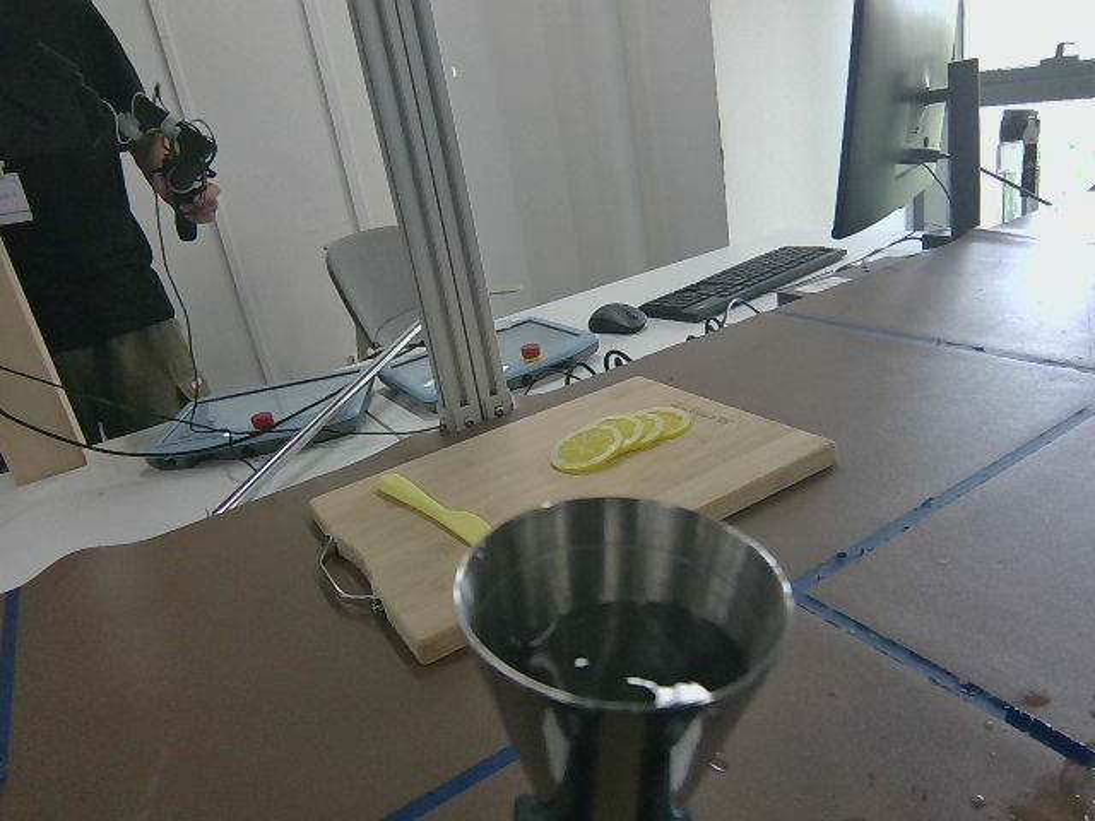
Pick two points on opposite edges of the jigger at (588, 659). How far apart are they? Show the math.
Real span ≈ 6.5 cm
Edge pixels: (478, 659), (774, 659)
Apparent span = 774 - 478 = 296 px
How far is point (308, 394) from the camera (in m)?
1.178
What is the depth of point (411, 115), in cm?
64.9
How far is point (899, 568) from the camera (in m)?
0.452
